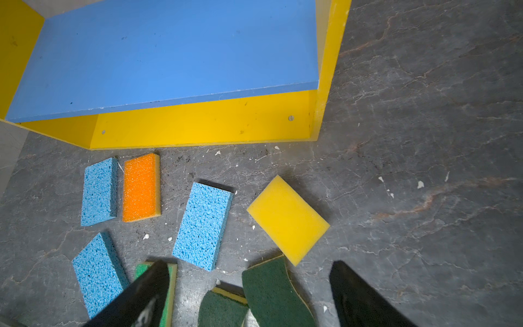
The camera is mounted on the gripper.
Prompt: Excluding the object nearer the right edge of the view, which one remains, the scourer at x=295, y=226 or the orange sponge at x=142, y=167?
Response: the orange sponge

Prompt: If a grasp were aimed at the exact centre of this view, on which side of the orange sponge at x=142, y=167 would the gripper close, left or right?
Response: right

